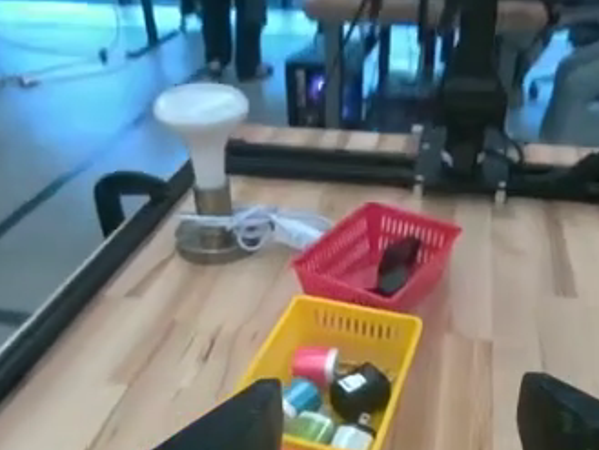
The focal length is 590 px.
[request] How far away from the viewer does the yellow basket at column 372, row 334 sit in centimetres? Roughly is fine. Leave out the unit.
[reply] 50
